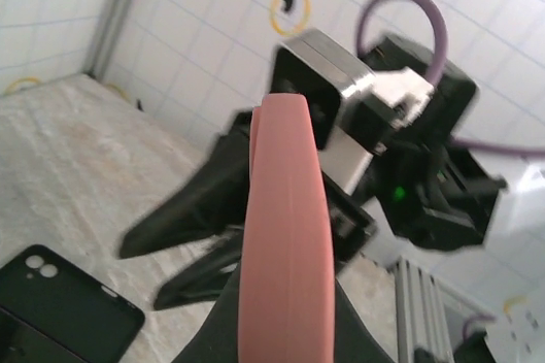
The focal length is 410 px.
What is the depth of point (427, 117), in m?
0.256
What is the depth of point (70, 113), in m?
0.656
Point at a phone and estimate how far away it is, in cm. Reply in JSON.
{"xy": [40, 287], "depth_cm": 40.7}
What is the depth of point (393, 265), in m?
0.818
